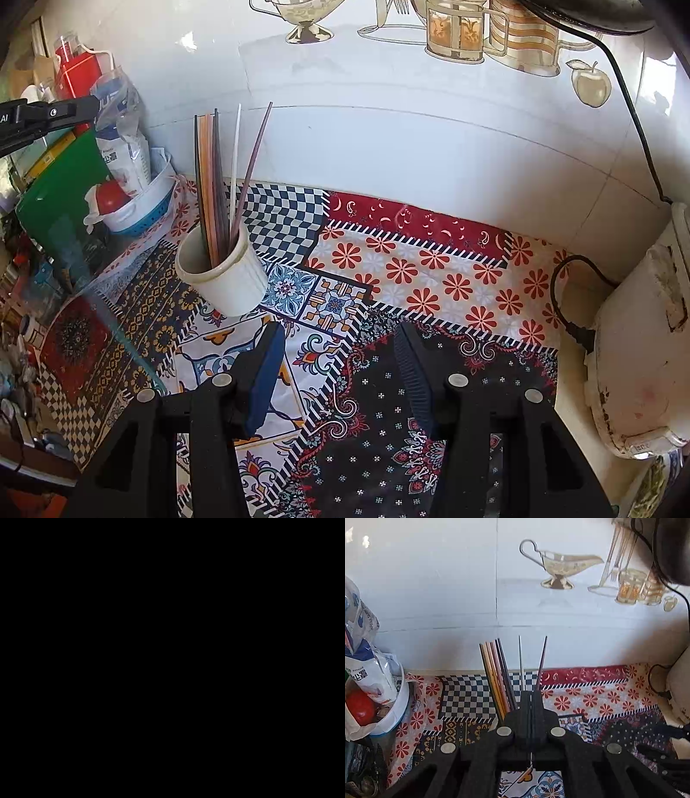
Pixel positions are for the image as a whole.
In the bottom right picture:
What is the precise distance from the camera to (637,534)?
0.187m

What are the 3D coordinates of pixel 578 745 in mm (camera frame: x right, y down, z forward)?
(26, 40, 71)

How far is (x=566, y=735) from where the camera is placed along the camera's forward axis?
0.259ft

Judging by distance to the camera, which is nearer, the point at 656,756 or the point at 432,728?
the point at 656,756

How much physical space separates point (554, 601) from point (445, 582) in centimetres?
18.5

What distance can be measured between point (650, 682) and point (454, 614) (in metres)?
0.547

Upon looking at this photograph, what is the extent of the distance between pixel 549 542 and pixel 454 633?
0.234 m

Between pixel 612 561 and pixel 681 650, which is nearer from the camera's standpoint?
pixel 612 561

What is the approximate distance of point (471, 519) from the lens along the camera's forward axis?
182 mm

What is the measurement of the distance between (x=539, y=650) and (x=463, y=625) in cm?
16.5

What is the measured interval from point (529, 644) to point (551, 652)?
0.180 ft

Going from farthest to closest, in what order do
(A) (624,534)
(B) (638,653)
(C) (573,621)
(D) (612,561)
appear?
1. (B) (638,653)
2. (C) (573,621)
3. (D) (612,561)
4. (A) (624,534)

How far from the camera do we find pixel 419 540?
7.59 inches

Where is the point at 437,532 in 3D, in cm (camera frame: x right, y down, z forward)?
(-11.7, -17.3, 18.9)

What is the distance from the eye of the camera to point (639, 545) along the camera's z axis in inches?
7.96

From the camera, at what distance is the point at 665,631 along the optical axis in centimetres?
35.4

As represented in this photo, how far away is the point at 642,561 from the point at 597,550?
0.316 ft

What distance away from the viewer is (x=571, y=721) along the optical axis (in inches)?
14.97

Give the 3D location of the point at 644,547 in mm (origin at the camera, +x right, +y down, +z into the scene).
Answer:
(211, -187, 203)

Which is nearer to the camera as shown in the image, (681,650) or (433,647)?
(433,647)

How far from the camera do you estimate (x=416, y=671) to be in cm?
40.1

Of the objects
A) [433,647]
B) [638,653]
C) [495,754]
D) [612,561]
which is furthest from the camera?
[638,653]

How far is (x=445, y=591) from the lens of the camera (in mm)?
264
